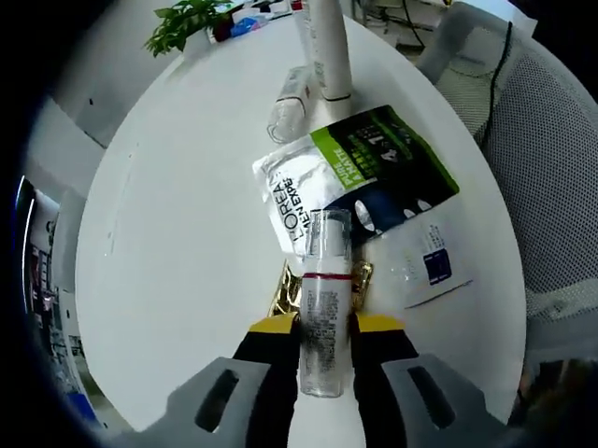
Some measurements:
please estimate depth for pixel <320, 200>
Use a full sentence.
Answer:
The estimated depth of pixel <320, 200> from the camera is 15.2 centimetres.
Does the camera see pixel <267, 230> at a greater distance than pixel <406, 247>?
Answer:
Yes.
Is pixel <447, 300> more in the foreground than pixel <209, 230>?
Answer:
Yes.
